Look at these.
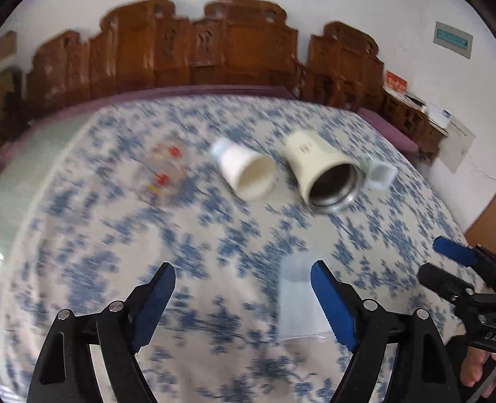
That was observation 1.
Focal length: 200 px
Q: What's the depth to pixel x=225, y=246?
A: 23.3 cm
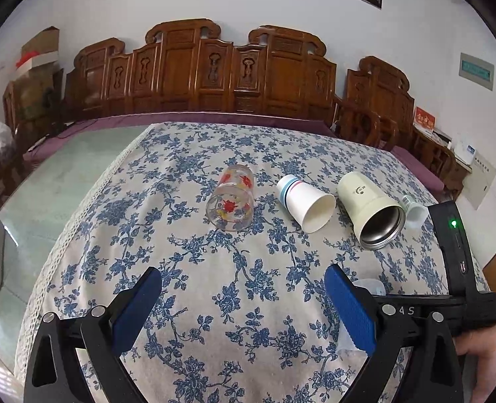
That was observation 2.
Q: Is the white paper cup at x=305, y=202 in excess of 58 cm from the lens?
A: nope
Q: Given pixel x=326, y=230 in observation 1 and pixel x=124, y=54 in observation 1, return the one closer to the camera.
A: pixel x=326, y=230 in observation 1
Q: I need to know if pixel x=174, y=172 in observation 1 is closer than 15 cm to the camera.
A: nope
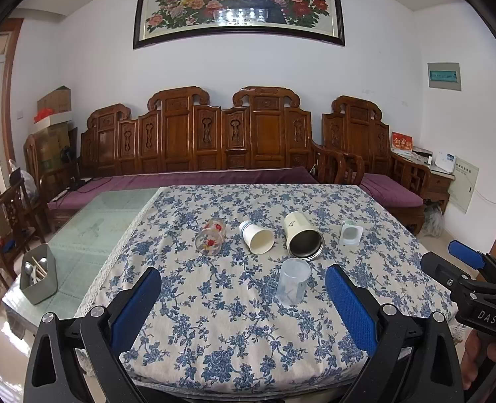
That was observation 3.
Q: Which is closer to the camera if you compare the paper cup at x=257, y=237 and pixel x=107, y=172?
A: the paper cup at x=257, y=237
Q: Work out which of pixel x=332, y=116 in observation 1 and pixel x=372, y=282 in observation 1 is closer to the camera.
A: pixel x=372, y=282 in observation 1
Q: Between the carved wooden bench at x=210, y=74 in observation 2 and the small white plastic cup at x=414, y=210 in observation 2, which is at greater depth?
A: the carved wooden bench
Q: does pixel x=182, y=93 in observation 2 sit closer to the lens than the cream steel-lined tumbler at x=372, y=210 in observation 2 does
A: nope
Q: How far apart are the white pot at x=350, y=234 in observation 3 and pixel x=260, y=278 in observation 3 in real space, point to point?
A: 28.8 cm
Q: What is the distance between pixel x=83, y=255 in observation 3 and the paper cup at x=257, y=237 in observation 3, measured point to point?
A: 53.1 cm
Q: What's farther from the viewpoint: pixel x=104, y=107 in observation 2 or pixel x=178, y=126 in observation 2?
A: pixel x=104, y=107 in observation 2
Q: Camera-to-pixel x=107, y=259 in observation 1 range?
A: 19.5 cm
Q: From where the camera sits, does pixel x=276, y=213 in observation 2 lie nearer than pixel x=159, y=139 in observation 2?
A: yep
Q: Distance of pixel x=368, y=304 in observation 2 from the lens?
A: 7.0 cm
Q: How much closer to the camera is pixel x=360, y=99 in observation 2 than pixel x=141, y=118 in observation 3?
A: 24.6 cm
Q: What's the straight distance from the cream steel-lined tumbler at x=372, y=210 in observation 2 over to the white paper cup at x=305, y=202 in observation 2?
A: 10.2 cm
